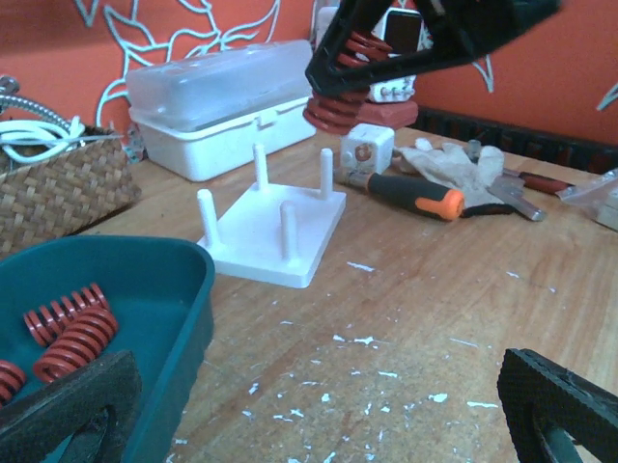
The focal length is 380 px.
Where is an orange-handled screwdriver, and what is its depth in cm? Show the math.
Pixel: (421, 197)
Edges: (394, 204), (403, 177)
Size in the image = √((403 − 394)² + (204 − 177)²) = 28 px
Physical size ≈ 3.4 cm
Distance from the camera = focal length × physical size / size in the image = 380 × 3.4 / 28 = 46.1 cm
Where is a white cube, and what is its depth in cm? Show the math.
Pixel: (368, 145)
Edges: (340, 144), (391, 151)
Size in the image = √((391 − 340)² + (151 − 144)²) = 51 px
Physical size ≈ 7.1 cm
Distance from the camera = focal length × physical size / size in the image = 380 × 7.1 / 51 = 52.9 cm
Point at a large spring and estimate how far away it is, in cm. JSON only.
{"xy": [45, 325], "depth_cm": 27.4}
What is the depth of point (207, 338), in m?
0.271
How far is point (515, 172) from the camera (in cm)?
50.8
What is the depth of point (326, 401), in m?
0.247
